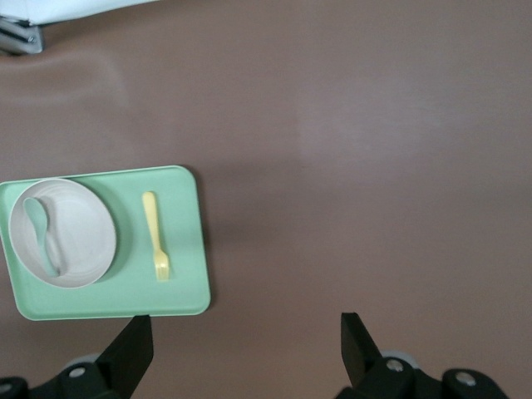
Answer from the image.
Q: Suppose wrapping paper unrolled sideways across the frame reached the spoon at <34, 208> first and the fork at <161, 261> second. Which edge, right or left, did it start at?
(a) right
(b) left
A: b
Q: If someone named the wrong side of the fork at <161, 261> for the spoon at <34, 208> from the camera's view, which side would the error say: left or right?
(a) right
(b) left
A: a
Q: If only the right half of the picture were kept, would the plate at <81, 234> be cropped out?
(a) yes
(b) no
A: a
